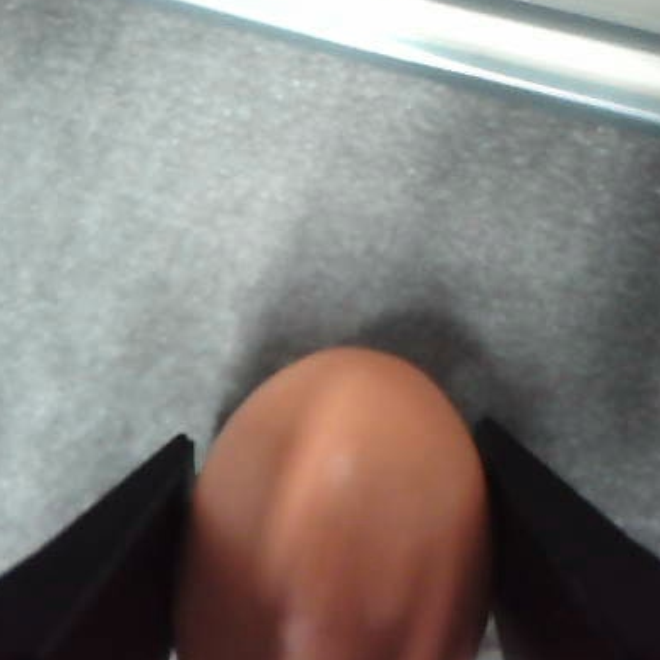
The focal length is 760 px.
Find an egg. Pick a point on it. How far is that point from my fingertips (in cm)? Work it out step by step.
Where the fingertips would meet: pixel (335, 452), depth ~ 12.3 cm
Egg: pixel (336, 550), depth ~ 9.0 cm
Forward = object depth - fingertip depth = 9.0 - 12.3 = -3.3 cm
Right of the fingertips ~ 0.0 cm
Down from the fingertips ~ 0.3 cm
Straight-line distance = sqrt(forward**2 + right**2 + down**2) = sqrt((-3.3)**2 + 0.0**2 + 0.3**2) = 3.3 cm
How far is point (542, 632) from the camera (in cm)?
8.5
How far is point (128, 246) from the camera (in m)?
0.141
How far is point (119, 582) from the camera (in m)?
0.084
